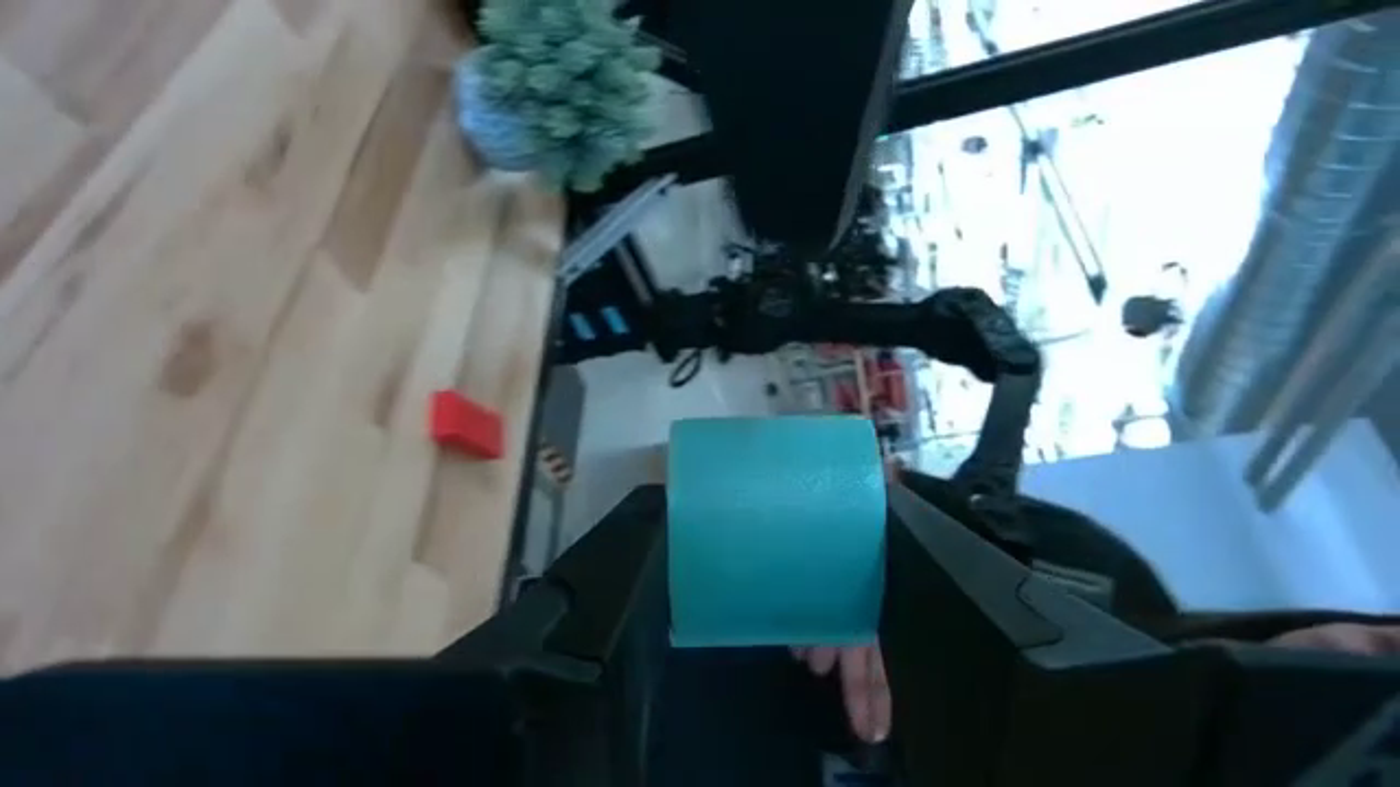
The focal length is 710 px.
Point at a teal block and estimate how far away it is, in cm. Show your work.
Pixel: (775, 479)
Endpoints: (776, 418), (776, 643)
Span in the image = 643 - 418 = 225 px
Physical span ~ 3.1 cm
Depth = focal length * physical span / span in the image = 710 * 3.1 / 225 = 9.8 cm
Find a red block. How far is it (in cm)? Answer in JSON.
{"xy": [464, 425], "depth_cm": 44.2}
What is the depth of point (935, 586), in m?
0.08
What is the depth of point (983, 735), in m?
0.07
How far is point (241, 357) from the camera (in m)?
0.31
